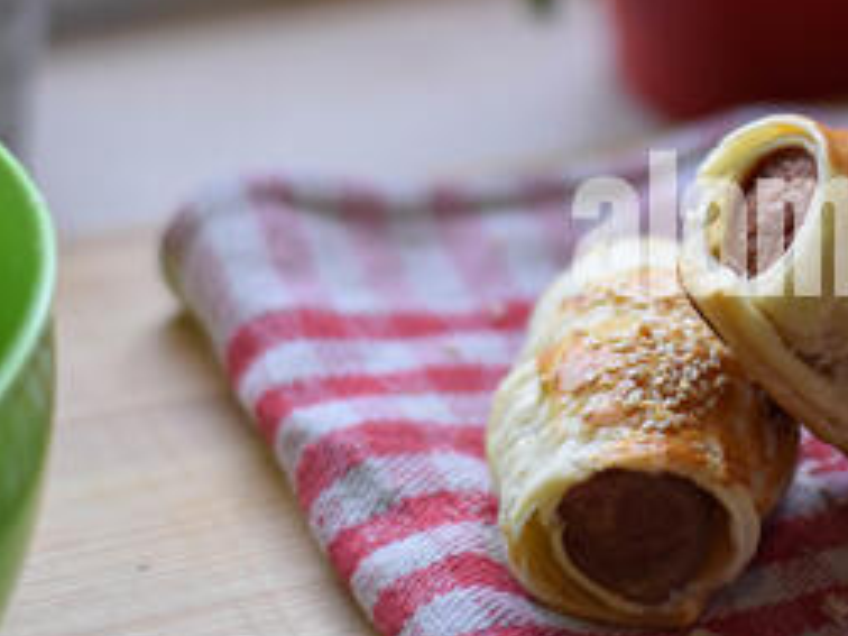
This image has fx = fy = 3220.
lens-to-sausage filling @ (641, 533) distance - 25 inches.
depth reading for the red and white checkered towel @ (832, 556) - 26 inches.
